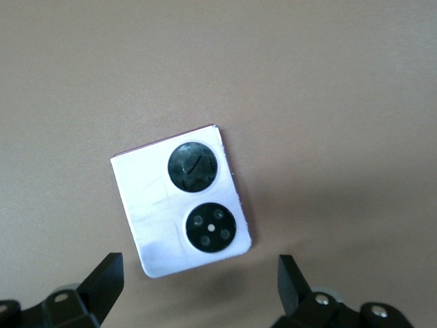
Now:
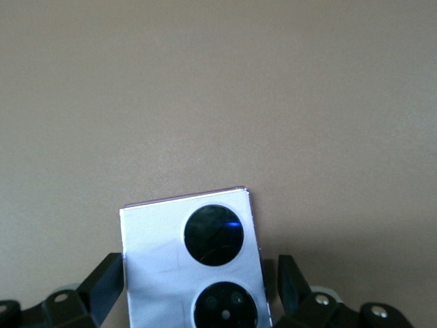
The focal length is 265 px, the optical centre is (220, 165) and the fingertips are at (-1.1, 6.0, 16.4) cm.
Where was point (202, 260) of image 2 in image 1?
[186, 189]
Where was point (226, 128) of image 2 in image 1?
[192, 75]
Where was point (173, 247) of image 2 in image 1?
[161, 182]
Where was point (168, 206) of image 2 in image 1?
[151, 150]
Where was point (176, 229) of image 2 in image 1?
[161, 167]
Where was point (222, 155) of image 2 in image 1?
[192, 100]
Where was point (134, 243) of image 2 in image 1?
[128, 184]
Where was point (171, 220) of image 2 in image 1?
[155, 161]
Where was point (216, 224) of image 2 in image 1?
[194, 157]
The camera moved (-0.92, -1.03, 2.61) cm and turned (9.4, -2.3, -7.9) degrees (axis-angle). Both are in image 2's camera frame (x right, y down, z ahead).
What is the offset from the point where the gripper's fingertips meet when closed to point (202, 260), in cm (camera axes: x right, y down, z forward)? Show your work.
Same point in image 1: (186, 189)
Lens distortion: small
Corrected for the turn = (186, 189) rotated by (-9.4, 2.3, 7.9) degrees = (190, 229)
Shift in y = 229 − 260 = -31 px
Pixels from centre = 229 − 165 = 64 px
Depth = (focal length × move down − pixels from centre × move ahead) / shift = (265 × (-1.03) − 64 × 2.61) / (-31) = (-272.95 − 167.04) / (-31) = -439.99 / (-31) = 14.2 cm
Right of the camera = (x − centre x) × depth / focal length = (202 − 220) × 14.2 / 265 = -1.0 cm
Down from the camera = (y − centre y) × depth / focal length = (260 − 165) × 14.2 / 265 = 5.1 cm
From the fingertips = (right, down, depth) − fingertips = (-1.0, 5.1, 14.2) − (-1.1, 6.0, 16.4) = (0.1, -0.9, -2.2) cm
Would closing now pinch that exact spot? maybe
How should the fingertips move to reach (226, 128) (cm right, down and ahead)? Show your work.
Same point in image 1: (192, 75)
Lens distortion: small
Corrected for the turn = (192, 75) rotated by (-9.4, 2.3, 7.9) degrees = (213, 119)
Shift in x = 213 − 226 = -13 px
Pixels from centre = 213 − 220 = -7 px
Depth = (focal length × move right − pixels from centre × move ahead) / shift = (265 × (-0.92) − (-7) × 2.61) / (-13) = (-243.8 − (-18.27)) / (-13) = -225.53 / (-13) = 17.3 cm
Right of the camera = (x − centre x) × depth / focal length = (226 − 220) × 17.3 / 265 = 0.4 cm
Down from the camera = (y − centre y) × depth / focal length = (128 − 165) × 17.3 / 265 = -2.4 cm
From the fingertips = (right, down, depth) − fingertips = (0.4, -2.4, 17.3) − (-1.1, 6.0, 16.4) = (1.5, -8.4, 0.9) cm
Would closing now pinch that exact spot? no
